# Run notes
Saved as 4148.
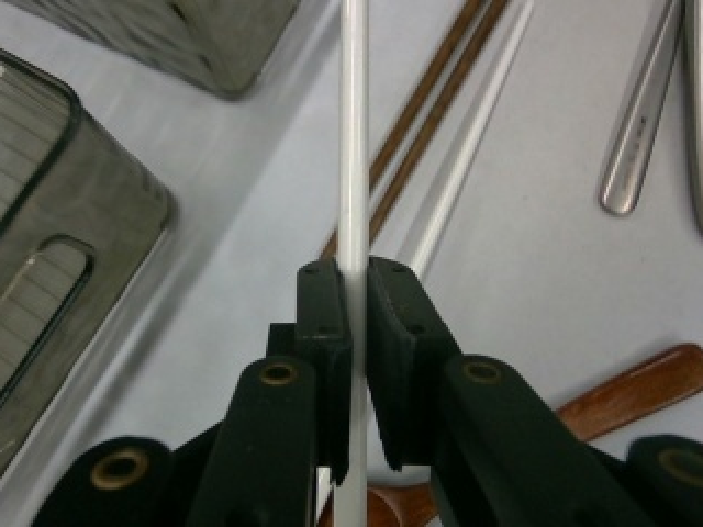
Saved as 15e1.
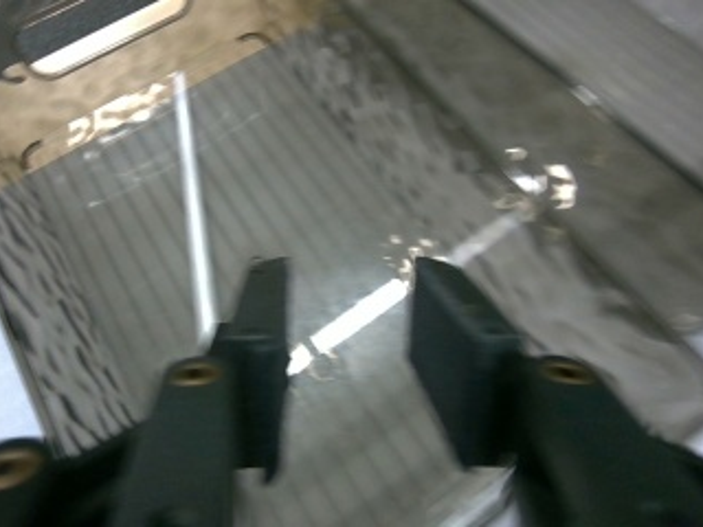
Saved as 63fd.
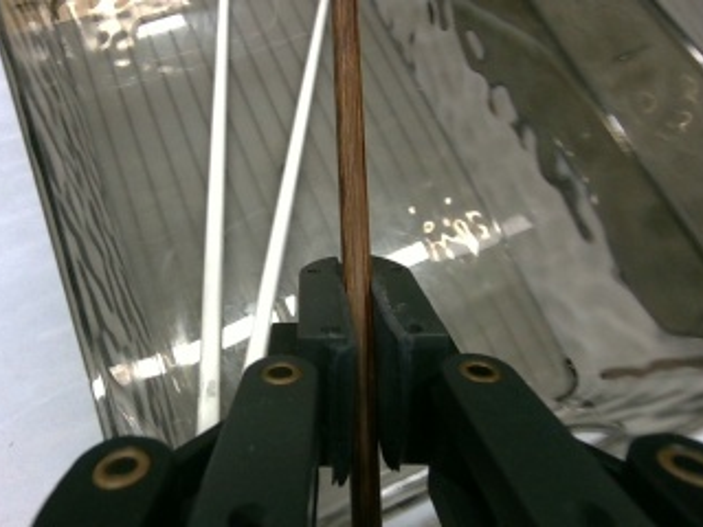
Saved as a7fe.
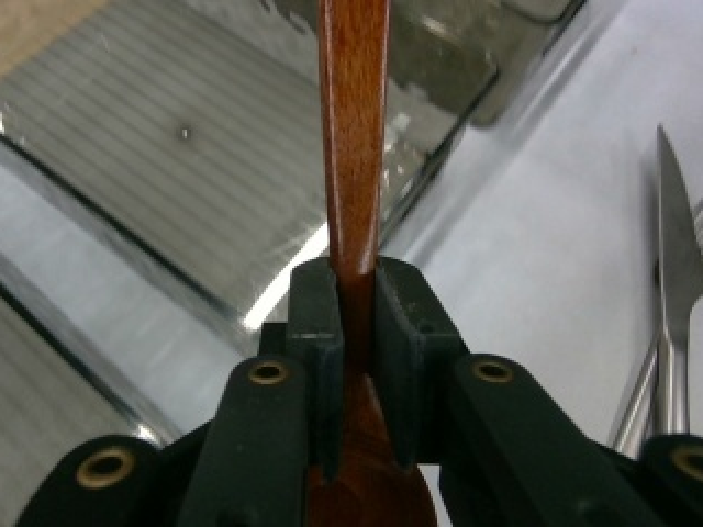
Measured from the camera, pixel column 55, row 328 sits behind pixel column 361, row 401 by 0.12 m.
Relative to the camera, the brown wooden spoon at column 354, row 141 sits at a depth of 0.09 m.
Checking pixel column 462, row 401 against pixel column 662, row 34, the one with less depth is pixel column 462, row 401.
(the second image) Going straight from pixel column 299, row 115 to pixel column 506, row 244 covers 0.12 m.
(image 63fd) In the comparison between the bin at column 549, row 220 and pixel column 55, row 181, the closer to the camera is pixel column 55, row 181.
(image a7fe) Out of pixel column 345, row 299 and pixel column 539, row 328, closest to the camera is pixel column 345, row 299.
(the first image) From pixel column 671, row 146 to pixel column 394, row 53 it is 0.11 m.
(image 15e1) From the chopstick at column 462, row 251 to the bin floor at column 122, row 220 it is 0.16 m.
